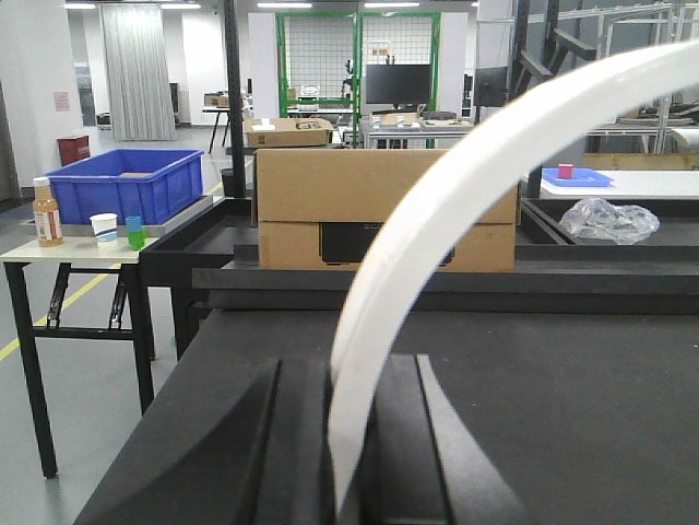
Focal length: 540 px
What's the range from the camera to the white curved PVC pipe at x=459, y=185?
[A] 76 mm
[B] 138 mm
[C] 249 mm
[A] 76 mm
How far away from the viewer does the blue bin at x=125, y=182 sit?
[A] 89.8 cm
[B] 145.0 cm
[B] 145.0 cm
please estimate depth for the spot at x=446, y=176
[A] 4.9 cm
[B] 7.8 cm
[B] 7.8 cm
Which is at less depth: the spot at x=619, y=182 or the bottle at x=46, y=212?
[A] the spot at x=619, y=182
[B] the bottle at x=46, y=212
[B] the bottle at x=46, y=212
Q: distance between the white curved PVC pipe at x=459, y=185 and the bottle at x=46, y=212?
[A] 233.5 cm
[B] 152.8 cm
[B] 152.8 cm
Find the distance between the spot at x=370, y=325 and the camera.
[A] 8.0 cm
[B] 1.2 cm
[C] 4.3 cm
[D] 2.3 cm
[A] 8.0 cm
